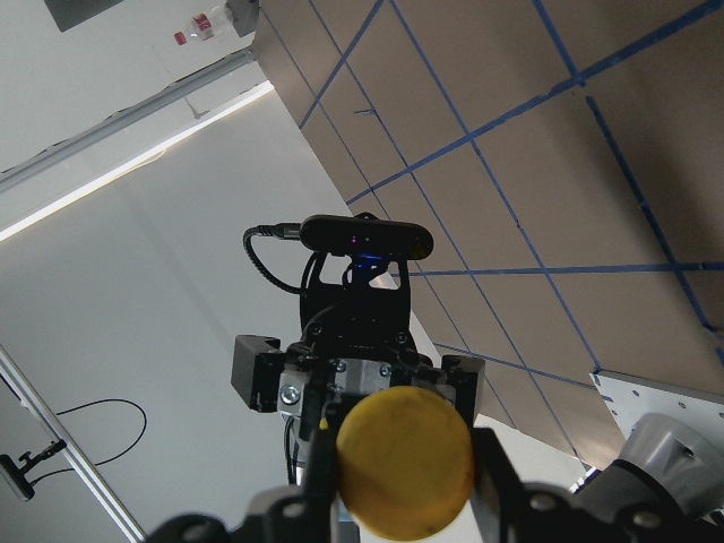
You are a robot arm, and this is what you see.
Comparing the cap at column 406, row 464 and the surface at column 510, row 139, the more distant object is the surface at column 510, row 139.
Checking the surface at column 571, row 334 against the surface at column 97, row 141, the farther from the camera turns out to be the surface at column 97, row 141.
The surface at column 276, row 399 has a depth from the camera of 250 mm.
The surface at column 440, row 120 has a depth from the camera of 822 mm.
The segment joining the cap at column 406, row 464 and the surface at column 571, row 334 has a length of 798 mm.
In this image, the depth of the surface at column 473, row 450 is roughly 149 mm.
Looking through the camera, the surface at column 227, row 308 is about 2463 mm away.
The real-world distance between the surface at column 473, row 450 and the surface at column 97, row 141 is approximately 1439 mm.
